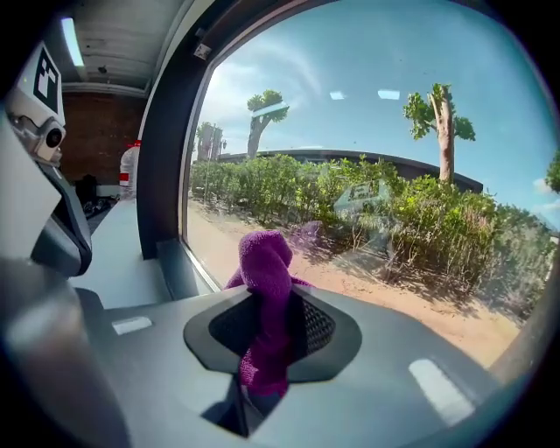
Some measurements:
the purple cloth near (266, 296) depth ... 8.3 centimetres
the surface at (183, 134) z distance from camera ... 27.7 centimetres
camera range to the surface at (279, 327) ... 8.4 centimetres
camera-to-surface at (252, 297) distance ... 8.1 centimetres
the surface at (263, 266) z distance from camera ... 8.6 centimetres
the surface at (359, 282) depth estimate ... 60.2 centimetres
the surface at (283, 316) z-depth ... 8.4 centimetres
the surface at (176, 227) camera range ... 33.5 centimetres
